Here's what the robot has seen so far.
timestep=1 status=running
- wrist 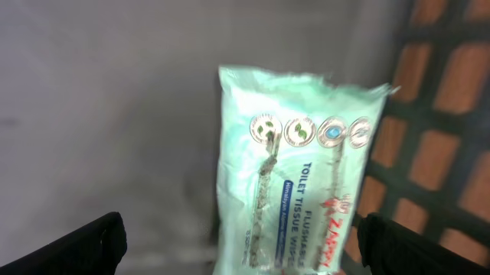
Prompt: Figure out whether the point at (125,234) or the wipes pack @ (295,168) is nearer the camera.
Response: The point at (125,234).

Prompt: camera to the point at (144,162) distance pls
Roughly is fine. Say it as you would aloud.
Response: Five inches.

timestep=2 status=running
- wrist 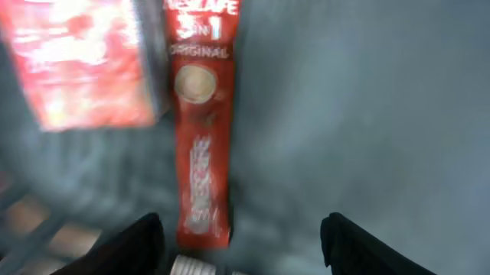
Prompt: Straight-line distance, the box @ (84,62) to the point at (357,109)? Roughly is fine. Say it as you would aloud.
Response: Five inches.

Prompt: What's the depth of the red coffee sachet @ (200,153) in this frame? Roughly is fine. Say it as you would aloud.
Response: Five inches.

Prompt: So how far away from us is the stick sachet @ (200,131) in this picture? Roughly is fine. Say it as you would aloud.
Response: Five inches.

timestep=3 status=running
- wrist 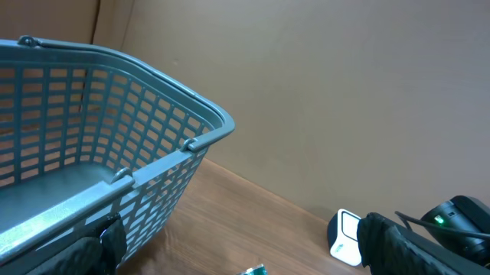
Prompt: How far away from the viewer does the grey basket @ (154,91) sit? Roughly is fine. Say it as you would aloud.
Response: Nineteen inches.

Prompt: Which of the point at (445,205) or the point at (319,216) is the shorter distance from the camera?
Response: The point at (445,205).

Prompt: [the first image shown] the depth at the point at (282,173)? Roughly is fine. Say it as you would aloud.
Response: Five inches.

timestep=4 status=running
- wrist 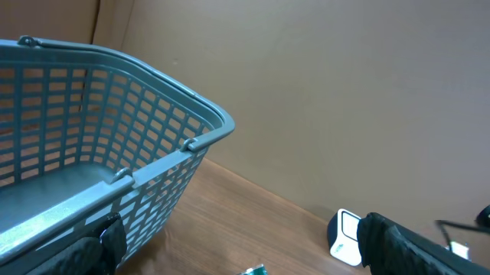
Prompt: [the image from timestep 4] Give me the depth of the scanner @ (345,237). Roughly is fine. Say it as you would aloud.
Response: Twenty-six inches.

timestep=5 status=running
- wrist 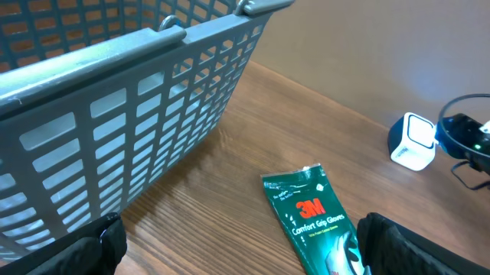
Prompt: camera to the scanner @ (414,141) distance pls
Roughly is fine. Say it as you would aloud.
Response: Twenty-three inches.

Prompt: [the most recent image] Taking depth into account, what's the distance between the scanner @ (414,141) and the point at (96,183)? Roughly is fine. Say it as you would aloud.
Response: Twenty-six inches.

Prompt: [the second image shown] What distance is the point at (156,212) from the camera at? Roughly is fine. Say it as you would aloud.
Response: Six inches.

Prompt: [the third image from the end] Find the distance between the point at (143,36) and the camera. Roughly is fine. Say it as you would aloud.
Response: Twenty-nine inches.

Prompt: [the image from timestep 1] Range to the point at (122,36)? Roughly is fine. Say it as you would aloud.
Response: Four inches.

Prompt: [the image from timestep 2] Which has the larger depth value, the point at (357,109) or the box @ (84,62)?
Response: The point at (357,109).

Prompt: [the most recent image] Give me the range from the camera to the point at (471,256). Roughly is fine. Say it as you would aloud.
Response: Nineteen inches.

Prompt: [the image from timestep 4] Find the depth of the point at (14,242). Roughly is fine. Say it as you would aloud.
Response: Five inches.

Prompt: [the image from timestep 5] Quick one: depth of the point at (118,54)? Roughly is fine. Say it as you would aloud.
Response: Five inches.

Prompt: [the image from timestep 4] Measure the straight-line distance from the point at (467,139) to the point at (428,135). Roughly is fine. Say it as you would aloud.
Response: Four inches.

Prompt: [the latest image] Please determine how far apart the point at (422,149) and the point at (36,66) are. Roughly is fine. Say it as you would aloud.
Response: Twenty-eight inches.

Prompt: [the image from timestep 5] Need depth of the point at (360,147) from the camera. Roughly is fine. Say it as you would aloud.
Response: Twenty-four inches.

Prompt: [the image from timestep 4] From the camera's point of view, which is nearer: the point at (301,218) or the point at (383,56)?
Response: The point at (383,56).

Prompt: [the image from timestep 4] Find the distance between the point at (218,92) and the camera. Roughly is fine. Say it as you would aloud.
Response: Twenty-nine inches.

